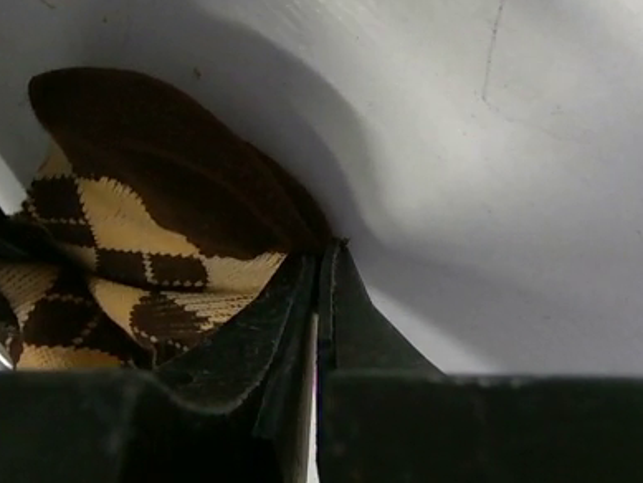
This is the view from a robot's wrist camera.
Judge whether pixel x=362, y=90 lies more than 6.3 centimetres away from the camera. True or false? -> True.
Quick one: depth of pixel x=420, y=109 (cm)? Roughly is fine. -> 12 centimetres.
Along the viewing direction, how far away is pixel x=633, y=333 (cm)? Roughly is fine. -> 12 centimetres.
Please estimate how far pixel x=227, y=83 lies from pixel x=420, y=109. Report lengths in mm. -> 47 millimetres.
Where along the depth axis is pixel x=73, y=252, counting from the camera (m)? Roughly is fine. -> 0.19 metres.
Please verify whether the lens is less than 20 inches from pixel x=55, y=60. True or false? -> True.
